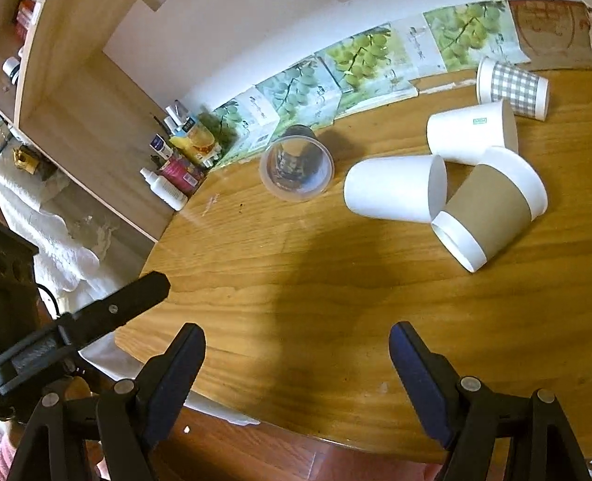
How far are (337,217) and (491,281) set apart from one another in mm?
185

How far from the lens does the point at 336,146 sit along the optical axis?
0.412 m

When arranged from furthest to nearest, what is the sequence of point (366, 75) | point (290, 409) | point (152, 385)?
point (366, 75), point (290, 409), point (152, 385)

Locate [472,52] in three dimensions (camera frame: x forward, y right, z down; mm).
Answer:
(342, 298, -324)

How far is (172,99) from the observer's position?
2.005 feet

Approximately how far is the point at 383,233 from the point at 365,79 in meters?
0.356

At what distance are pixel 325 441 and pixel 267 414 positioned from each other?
65 mm

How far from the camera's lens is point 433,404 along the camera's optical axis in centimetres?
6.9

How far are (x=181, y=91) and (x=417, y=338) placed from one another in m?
0.703

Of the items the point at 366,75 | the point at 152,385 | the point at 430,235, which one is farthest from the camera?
the point at 366,75

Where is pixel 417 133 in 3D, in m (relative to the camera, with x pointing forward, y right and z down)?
(0.329, 0.156, -0.138)

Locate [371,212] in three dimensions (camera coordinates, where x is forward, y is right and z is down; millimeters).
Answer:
(264, 71, -26)

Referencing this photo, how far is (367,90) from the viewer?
1.526 feet

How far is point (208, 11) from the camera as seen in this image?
40.0cm

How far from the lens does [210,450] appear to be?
1041 millimetres

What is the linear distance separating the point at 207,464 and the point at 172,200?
1.209 metres

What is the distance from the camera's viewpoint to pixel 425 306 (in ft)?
0.696

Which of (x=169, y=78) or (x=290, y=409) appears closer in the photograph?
(x=290, y=409)

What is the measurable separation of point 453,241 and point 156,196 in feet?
2.071

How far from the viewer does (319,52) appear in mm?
443

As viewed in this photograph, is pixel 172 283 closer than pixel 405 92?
No

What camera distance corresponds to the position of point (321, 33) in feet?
1.341

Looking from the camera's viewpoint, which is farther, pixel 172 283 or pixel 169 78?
pixel 169 78
